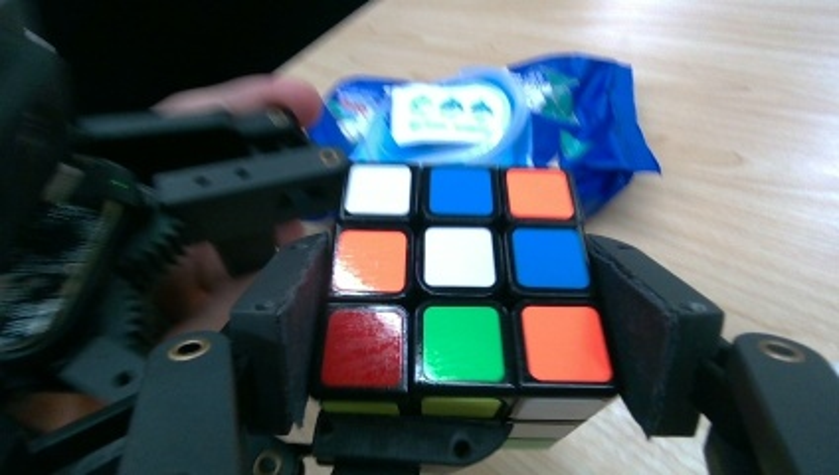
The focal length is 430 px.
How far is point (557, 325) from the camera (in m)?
0.082
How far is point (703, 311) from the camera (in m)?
0.065
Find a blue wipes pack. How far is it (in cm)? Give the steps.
Position in the image: (541, 113)
Edge pixels: (348, 78), (650, 150)
Apparent span = sqrt((650 - 348)^2 + (150 - 78)^2) = 310 px
True span ≈ 19.9 cm
Distance from the camera = focal length * true span / apparent span = 430 * 19.9 / 310 = 27.6 cm
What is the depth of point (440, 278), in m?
0.086
